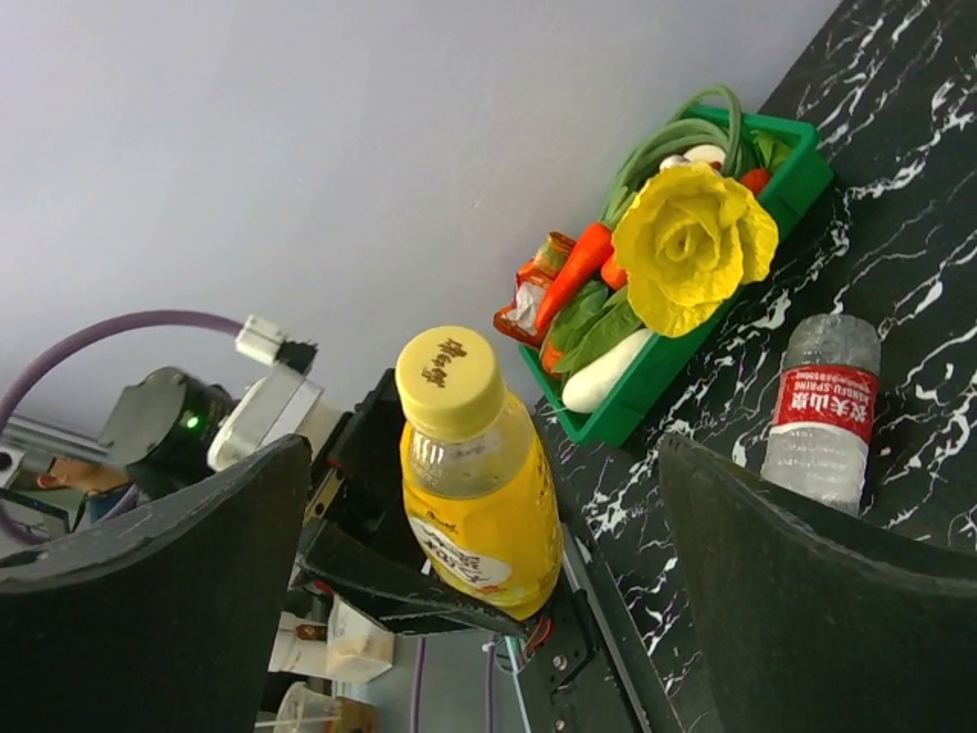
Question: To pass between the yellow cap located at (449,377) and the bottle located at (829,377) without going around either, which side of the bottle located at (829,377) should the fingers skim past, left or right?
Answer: left

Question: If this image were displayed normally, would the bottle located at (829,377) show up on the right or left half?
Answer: right

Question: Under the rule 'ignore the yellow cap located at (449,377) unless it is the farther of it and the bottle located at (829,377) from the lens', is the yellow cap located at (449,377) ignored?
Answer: yes

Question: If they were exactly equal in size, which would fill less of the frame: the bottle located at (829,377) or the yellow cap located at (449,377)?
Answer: the bottle

